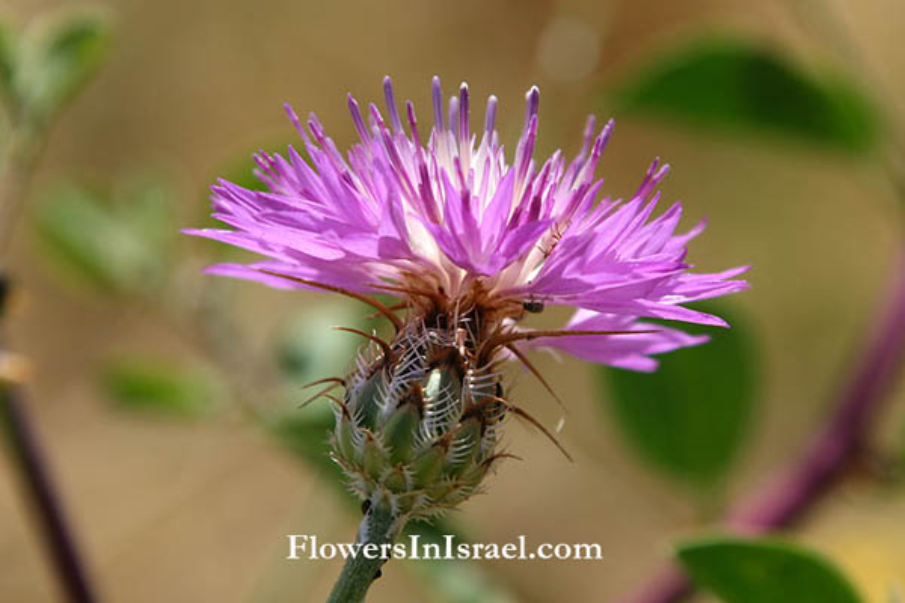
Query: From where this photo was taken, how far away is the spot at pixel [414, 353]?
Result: The spot at pixel [414, 353] appears at a camera distance of 11.5 cm.
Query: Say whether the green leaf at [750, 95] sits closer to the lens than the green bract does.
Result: nope
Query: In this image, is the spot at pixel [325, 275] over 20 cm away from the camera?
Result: nope
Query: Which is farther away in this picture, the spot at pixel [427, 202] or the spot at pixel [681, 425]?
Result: For the spot at pixel [427, 202] versus the spot at pixel [681, 425], the deeper object is the spot at pixel [681, 425].
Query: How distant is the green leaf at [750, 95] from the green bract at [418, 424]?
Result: The estimated distance from the green leaf at [750, 95] to the green bract at [418, 424] is 8.4 cm.
